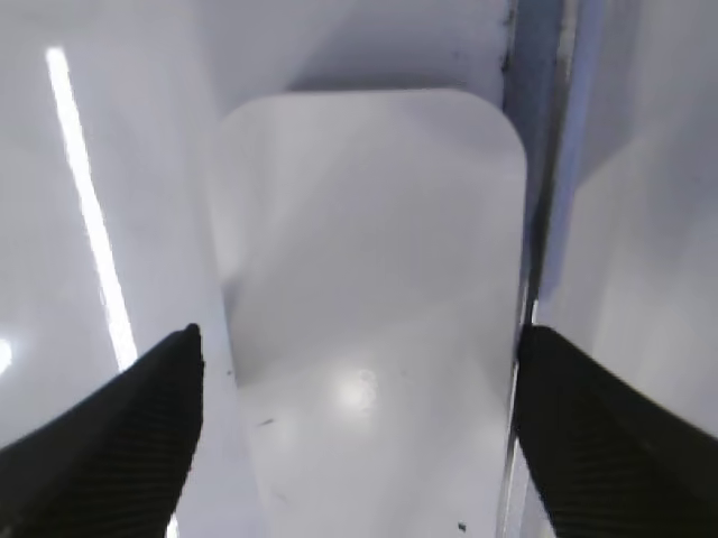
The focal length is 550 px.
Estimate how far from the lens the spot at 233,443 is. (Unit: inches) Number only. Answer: 7.3
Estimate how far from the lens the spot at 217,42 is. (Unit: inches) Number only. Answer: 4.9
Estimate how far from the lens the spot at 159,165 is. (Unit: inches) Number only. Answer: 5.5
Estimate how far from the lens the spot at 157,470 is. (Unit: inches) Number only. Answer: 3.5
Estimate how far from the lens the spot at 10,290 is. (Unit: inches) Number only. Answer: 6.5
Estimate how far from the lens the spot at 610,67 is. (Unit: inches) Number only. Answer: 5.0
